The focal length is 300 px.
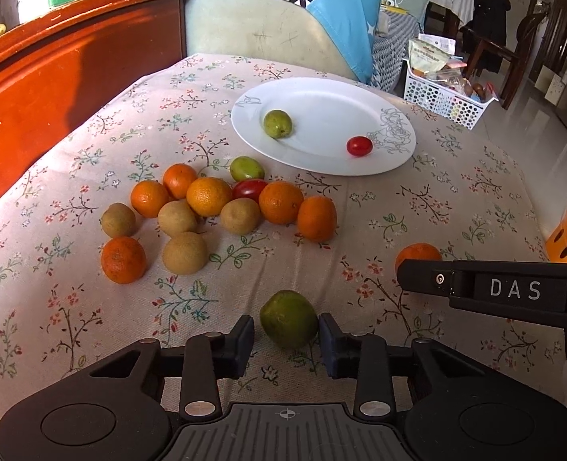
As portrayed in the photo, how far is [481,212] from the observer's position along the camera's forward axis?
0.850 feet

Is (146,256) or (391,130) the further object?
(391,130)

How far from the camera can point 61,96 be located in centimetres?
27.4

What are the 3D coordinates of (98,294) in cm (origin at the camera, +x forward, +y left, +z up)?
(17.4, 12.7, -4.2)

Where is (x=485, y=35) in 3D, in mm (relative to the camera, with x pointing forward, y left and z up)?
(1558, -1554, 1566)

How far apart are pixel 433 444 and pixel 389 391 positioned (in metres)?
0.022

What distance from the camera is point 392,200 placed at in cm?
25.5

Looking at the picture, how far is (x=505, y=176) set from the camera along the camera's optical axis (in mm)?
308

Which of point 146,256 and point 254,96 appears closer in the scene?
point 146,256

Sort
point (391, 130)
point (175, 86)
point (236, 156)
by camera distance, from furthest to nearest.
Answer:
point (175, 86) → point (391, 130) → point (236, 156)

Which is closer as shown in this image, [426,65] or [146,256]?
[146,256]

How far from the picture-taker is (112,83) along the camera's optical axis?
13.64 inches

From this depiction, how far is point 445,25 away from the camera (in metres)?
1.944

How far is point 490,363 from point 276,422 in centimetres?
18.5

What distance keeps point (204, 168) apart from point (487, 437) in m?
0.271

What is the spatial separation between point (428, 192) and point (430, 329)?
0.484 ft

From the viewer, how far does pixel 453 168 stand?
0.986 feet

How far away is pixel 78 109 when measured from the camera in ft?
1.018

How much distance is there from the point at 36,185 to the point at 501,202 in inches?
20.40

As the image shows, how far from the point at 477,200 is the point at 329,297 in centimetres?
21.2

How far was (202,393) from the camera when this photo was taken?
0.065 meters

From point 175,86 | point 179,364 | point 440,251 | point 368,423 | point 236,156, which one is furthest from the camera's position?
point 175,86

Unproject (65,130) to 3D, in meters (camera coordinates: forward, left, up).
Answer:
(0.304, 0.288, 0.138)
